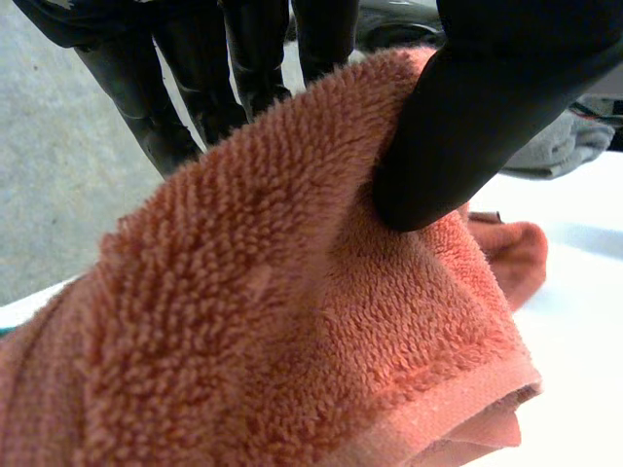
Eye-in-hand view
Measure the straight-line distance from the point at (19,121) to the point at (64,181). In cm, please. Number only. Answer: 10.2
The point at (41,53) — depth? In cm, please. Number only. Answer: 54.5
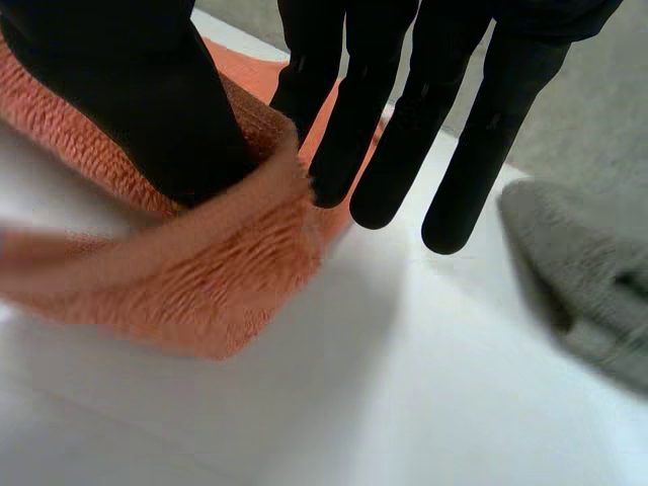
Measure the straight-line distance from the point at (487,362) to the point at (563,143). In cm, please. Number only. Answer: 46.1
The point at (342,261) — depth? In cm, please. Number only. Answer: 22.9
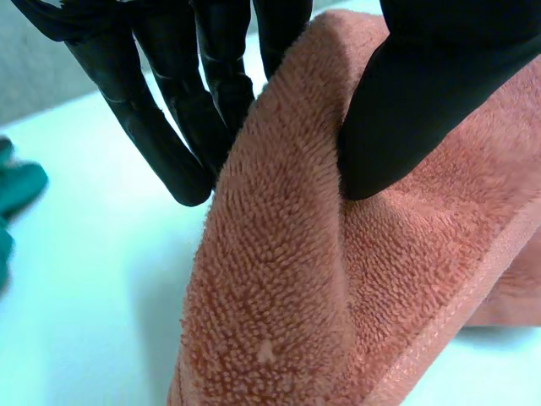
Measure the straight-line distance from the point at (29,163) to the point at (73,205). In cm, please. Number only. Answer: 7.6
The point at (29,163) — depth? In cm, please. Number only. Answer: 33.1
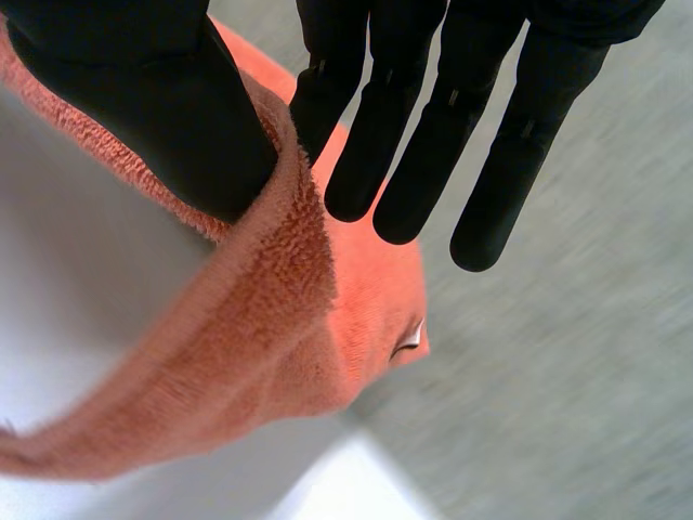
Measure the straight-line distance from the point at (591,208) to the point at (18,281). In cm, please. Number only. Answer: 54.0
The point at (260,470) — depth? In cm, please. Number only. Answer: 36.3
